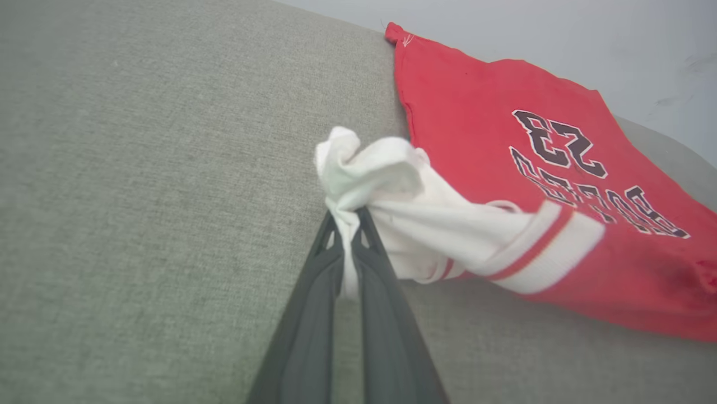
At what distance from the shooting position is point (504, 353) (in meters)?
0.135

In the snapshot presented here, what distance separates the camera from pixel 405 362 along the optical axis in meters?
0.055

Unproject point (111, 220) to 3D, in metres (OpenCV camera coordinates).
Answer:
(-0.115, 0.013, 0.124)

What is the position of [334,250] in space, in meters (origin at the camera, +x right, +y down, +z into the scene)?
(-0.006, 0.016, 0.078)

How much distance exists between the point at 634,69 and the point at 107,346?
35.25 inches

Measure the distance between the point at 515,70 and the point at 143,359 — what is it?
440mm

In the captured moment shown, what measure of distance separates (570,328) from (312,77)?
0.251 meters

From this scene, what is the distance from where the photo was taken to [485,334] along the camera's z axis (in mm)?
138

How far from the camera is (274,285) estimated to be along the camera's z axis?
12.7 centimetres

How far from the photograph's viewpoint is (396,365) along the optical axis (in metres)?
0.055

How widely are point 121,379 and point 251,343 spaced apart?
4.8cm

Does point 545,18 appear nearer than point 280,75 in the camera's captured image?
No

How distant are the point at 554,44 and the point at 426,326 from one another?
65.0cm

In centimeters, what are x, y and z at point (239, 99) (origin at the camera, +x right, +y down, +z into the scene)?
(-8.2, -6.5, 18.9)

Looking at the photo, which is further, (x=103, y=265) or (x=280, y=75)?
(x=280, y=75)

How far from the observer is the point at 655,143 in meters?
0.371

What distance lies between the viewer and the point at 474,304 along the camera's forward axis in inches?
5.73

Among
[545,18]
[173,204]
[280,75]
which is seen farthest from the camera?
[545,18]

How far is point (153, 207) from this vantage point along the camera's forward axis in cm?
13.2

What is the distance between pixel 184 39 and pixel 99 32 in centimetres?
6.3

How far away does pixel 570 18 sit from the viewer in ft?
1.621

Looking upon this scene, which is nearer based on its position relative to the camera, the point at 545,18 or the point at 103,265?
the point at 103,265

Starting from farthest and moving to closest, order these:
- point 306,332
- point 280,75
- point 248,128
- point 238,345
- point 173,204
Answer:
1. point 280,75
2. point 248,128
3. point 173,204
4. point 238,345
5. point 306,332
